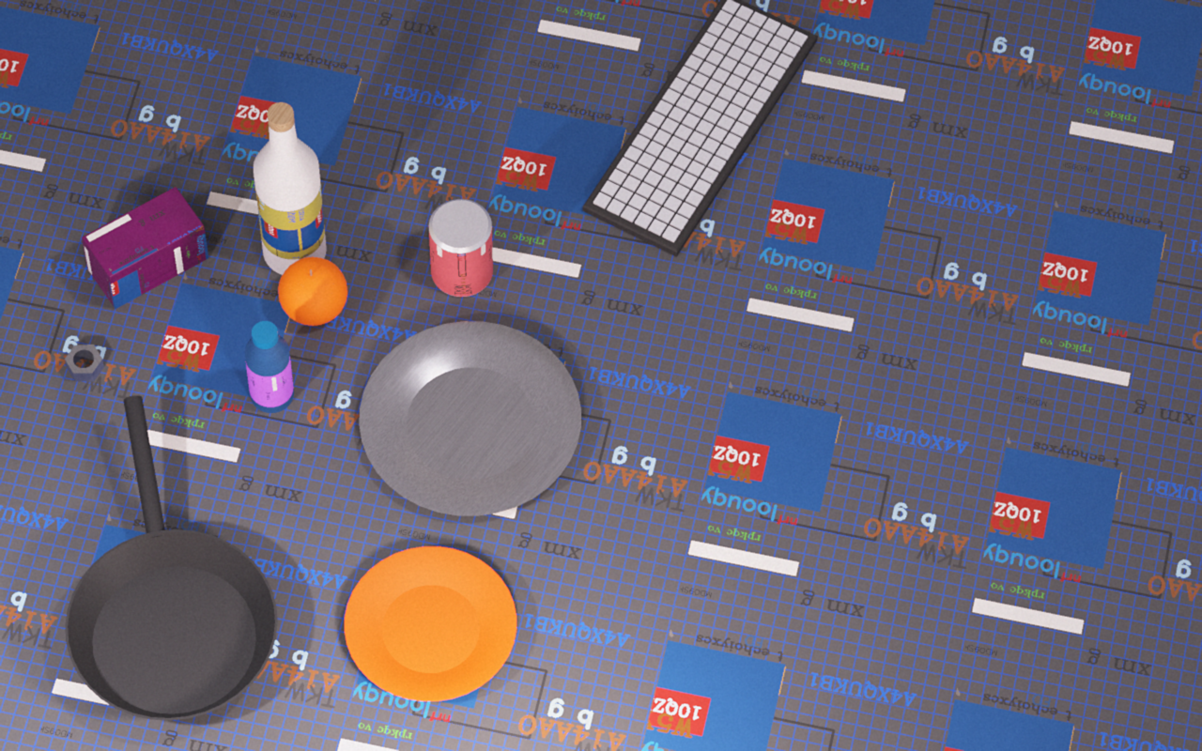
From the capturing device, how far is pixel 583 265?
16.855ft

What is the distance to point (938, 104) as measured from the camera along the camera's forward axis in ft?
17.235

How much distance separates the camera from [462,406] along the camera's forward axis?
5.037 m

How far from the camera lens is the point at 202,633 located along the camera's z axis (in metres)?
4.890

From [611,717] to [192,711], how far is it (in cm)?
47.4

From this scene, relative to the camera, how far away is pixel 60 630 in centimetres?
489.5

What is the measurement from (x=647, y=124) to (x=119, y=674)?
37.37 inches

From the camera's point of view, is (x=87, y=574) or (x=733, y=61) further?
(x=733, y=61)

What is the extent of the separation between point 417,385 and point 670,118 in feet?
1.558

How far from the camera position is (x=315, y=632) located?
4897mm

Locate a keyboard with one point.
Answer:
(700, 125)

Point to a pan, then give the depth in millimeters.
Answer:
(169, 612), 4903 millimeters

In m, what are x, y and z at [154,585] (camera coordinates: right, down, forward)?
(-0.512, 0.241, 4.919)

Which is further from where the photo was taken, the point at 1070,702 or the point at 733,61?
the point at 733,61

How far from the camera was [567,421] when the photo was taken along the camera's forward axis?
16.457 feet

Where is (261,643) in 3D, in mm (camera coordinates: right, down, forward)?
(-385, 304, 4869)

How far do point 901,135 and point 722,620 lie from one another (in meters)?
0.695

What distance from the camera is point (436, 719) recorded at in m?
4.845
